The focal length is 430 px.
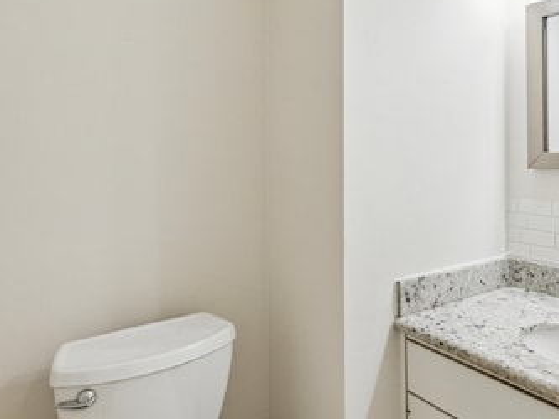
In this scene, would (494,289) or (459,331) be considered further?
(494,289)

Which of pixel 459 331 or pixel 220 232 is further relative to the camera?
pixel 220 232

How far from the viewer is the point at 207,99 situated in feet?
4.82

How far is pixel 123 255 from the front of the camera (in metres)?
1.40

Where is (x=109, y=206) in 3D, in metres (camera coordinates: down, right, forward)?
(-0.02, -0.50, 1.36)

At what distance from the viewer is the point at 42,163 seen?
1.27 m

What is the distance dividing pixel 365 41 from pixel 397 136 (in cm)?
29

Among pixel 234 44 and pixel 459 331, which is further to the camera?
pixel 234 44

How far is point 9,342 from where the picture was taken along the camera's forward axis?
1285 millimetres

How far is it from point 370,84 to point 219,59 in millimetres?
589

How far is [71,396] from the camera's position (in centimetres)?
111

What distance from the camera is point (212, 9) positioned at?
1440mm

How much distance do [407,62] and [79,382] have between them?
118 cm

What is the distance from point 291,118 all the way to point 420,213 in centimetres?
51

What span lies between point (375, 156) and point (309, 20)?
467mm

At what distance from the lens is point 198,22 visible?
143 cm

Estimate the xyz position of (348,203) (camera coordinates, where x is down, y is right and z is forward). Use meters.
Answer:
(-0.02, 0.19, 1.15)

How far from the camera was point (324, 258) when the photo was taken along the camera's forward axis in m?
1.25

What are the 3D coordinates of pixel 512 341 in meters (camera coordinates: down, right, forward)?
(0.33, 0.59, 1.08)

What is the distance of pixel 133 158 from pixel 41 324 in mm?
519

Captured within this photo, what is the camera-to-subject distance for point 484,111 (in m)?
1.41
